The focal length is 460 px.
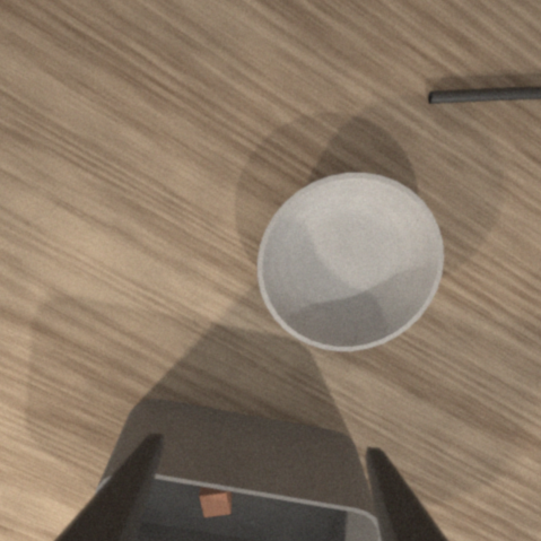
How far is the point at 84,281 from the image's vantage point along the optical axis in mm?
285

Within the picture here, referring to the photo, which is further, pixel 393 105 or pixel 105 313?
pixel 105 313

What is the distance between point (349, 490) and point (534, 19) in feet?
0.917

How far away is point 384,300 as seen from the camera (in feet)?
0.941

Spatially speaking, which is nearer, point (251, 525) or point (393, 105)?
point (393, 105)

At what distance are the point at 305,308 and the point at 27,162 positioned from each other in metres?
0.185

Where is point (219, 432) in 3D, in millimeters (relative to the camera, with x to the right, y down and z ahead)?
(-33, 104, 293)

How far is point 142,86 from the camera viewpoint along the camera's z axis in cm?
25.3

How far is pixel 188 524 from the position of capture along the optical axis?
0.341m

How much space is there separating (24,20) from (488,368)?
0.348 m

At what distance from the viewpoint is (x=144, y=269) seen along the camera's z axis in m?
0.284

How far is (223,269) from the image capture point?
0.286 metres

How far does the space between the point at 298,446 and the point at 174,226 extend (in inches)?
6.37

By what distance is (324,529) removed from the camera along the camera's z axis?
347 mm

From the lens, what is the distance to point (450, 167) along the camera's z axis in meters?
0.272

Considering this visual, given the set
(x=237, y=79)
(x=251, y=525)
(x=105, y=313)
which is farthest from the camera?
(x=251, y=525)

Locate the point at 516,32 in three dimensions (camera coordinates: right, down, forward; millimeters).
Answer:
(132, -127, 252)
